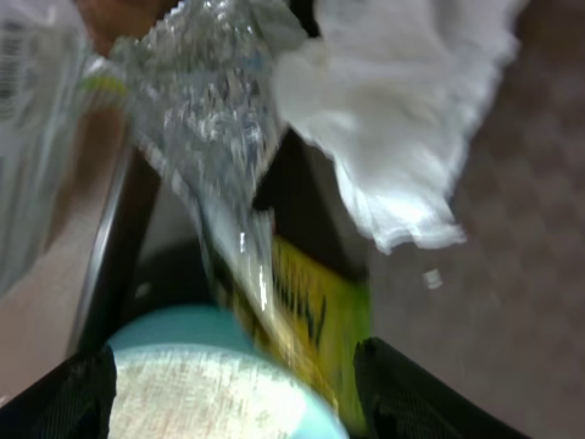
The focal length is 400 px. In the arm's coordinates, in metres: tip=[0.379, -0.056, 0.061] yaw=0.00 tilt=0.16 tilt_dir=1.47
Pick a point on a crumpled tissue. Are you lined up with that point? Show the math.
Crumpled tissue: at (393, 99)
Spot straight below the gripper: (231, 255)
Error right in the image ≈ 0.051 m
Error up in the image ≈ 0.061 m
Image right, in the arm's axes = (cos(yaw), sin(yaw)) = (cos(0.00), sin(0.00)) = (1.000, 0.000)
Image up, in the arm's axes = (-sin(yaw), cos(yaw)) = (0.000, 1.000)
Move = error right × image right + error up × image up = 0.051 × (1.000, 0.000) + 0.061 × (0.000, 1.000) = (0.051, 0.061) m
Goal = tip + move = (0.379, -0.056) + (0.051, 0.061) = (0.430, 0.005) m
Distance to move = √(0.051² + 0.061²) = 0.080 m
Lined up (within 0.02 m)? 0.080 ≥ 0.02, so no
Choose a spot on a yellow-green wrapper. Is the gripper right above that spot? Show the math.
Yellow-green wrapper: at (300, 310)
Spot straight below the gripper: (231, 255)
Error right in the image ≈ 0.022 m
Error up in the image ≈ -0.004 m
Image right, in the arm's axes = (cos(yaw), sin(yaw)) = (cos(0.00), sin(0.00)) = (1.000, 0.000)
Image up, in the arm's axes = (-sin(yaw), cos(yaw)) = (0.000, 1.000)
Move = error right × image right + error up × image up = 0.022 × (1.000, 0.000) + (-0.004) × (0.000, 1.000) = (0.022, -0.004) m
Goal = tip + move = (0.379, -0.056) + (0.022, -0.004) = (0.401, -0.060) m
Distance to move = √(0.022² + (-0.004)²) = 0.022 m
Lined up (within 0.02 m)? 0.022 ≥ 0.02, so no
